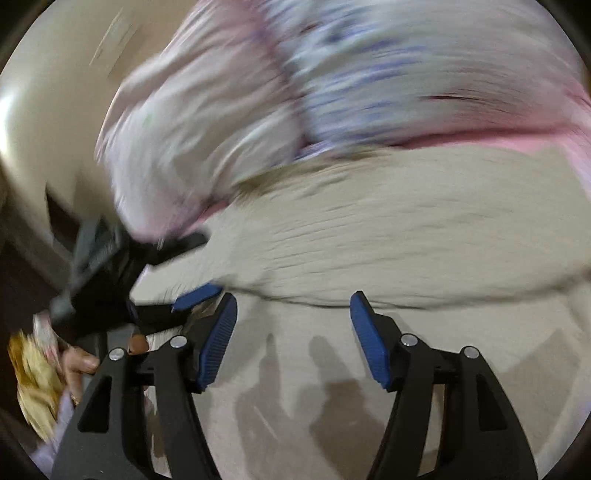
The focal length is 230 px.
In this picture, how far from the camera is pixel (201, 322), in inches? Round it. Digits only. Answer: 4
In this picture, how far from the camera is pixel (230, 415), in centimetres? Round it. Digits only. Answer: 14
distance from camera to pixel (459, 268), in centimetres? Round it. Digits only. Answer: 13
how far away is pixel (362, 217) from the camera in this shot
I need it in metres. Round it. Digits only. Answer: 0.20
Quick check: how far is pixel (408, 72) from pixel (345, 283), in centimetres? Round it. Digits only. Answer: 21
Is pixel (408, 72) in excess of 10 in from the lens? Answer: No.
